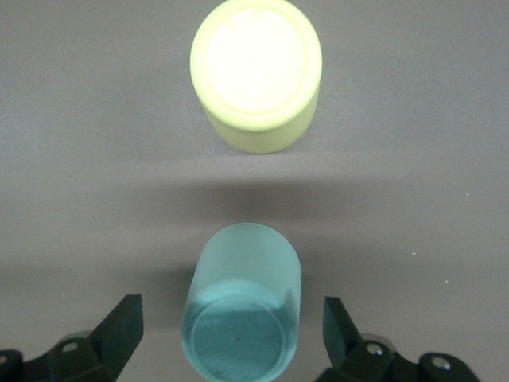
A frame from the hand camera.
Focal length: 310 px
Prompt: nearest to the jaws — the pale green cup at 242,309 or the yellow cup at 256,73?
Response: pale green cup

